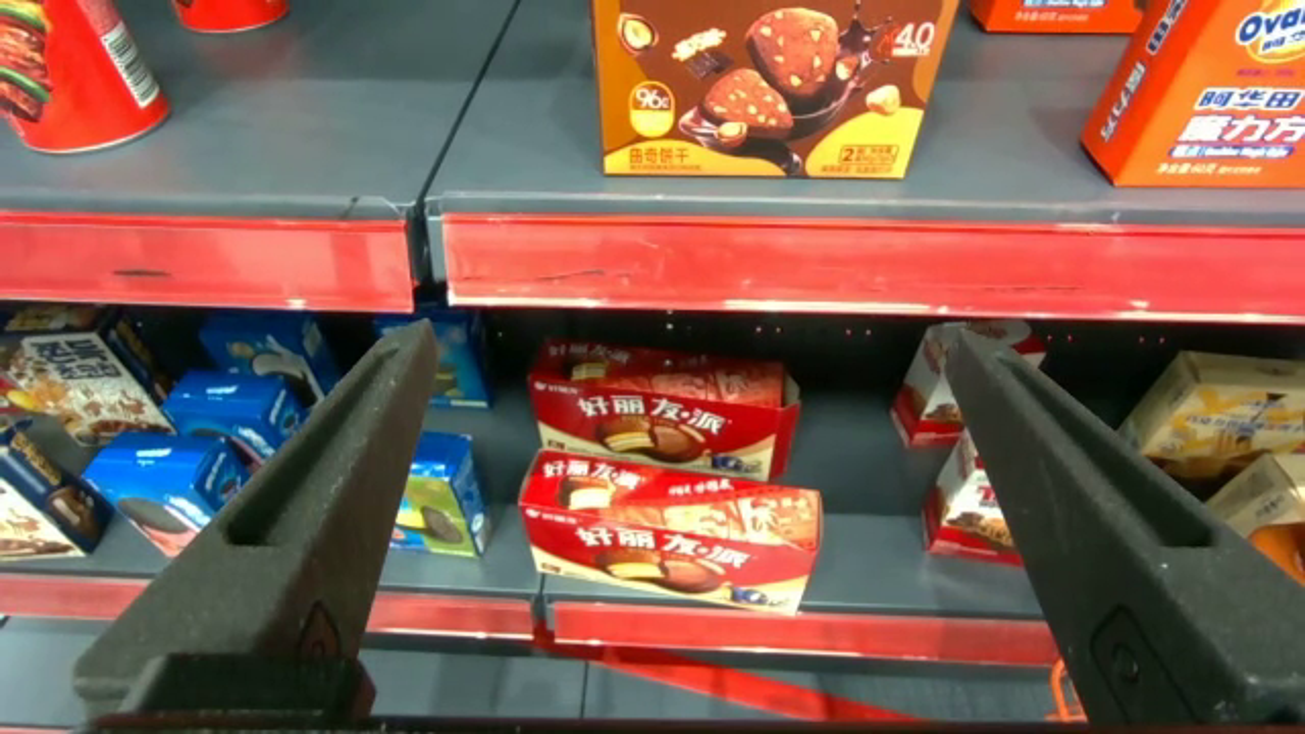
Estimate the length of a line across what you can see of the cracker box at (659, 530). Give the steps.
True size ≈ 22.8 cm
Edge pixels: (521, 509), (817, 555)
Apparent size = √((817 - 521)² + (555 - 509)²) = 300 px
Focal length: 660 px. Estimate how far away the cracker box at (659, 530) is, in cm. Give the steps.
Depth = focal length · true size / apparent size = 660 · 22.8 / 300 = 50.2 cm
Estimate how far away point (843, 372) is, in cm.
70.0
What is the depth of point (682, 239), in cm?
28.3
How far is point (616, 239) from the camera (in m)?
0.28
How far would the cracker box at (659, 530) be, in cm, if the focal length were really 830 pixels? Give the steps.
Depth = focal length · true size / apparent size = 830 · 22.8 / 300 = 63.1 cm
